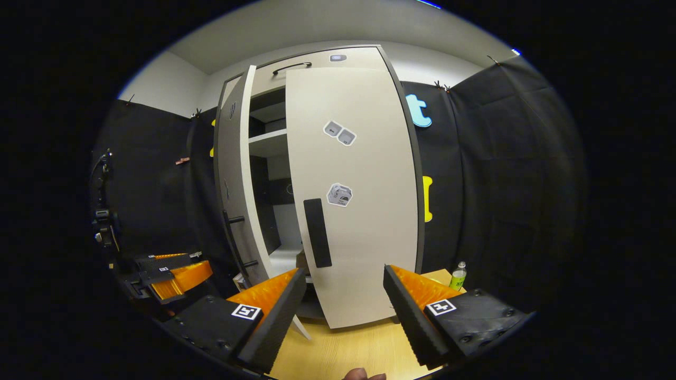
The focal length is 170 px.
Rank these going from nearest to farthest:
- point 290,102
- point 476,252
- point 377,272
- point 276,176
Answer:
point 290,102, point 377,272, point 276,176, point 476,252

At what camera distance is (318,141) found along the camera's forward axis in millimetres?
318

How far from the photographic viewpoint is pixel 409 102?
0.92 meters

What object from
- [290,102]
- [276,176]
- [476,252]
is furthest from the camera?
[476,252]

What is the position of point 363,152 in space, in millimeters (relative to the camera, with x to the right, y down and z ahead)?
(49, -94, 331)

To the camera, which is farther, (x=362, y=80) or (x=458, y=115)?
(x=458, y=115)

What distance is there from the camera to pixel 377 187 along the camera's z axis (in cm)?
34.2

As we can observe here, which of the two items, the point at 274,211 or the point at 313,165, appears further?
the point at 274,211

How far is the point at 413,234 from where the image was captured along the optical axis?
36.3cm

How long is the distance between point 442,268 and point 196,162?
1996mm

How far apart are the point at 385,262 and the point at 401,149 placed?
29.5 cm

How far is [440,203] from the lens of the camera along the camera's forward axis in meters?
0.99

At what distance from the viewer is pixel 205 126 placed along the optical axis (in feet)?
2.66

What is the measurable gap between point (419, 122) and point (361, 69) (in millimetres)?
792

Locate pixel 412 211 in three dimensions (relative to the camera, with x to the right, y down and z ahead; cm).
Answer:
(16.7, 4.5, 35.7)

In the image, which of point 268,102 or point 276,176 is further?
point 276,176

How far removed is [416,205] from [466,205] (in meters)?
0.93

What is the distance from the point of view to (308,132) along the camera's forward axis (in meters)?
0.31

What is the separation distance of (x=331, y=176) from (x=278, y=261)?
421 millimetres

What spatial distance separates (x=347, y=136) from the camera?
324 millimetres

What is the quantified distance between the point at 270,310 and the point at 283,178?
2.208ft

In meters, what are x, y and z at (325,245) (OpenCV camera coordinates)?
(-0.028, 0.120, 0.334)

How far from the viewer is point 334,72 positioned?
302 mm
